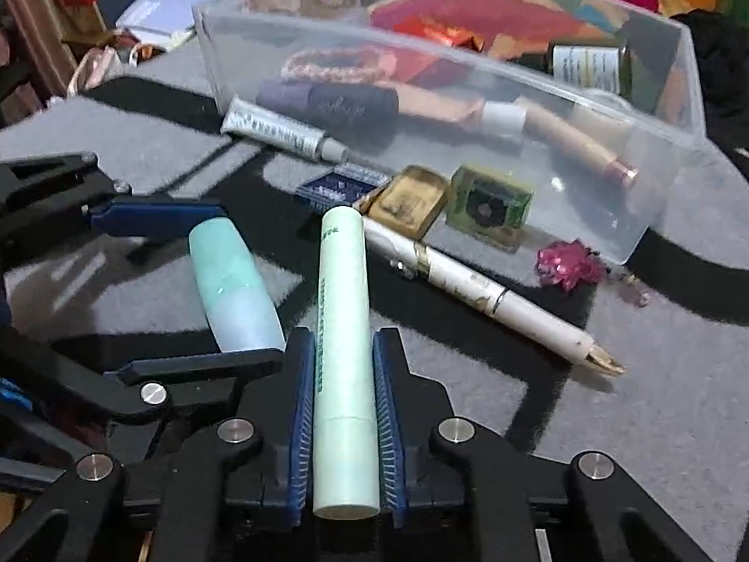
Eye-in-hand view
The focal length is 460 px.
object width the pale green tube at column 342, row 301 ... 0.014 m
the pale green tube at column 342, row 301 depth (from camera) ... 0.124 m
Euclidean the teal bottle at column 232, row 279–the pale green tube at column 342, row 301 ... 0.060 m
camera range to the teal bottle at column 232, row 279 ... 0.168 m
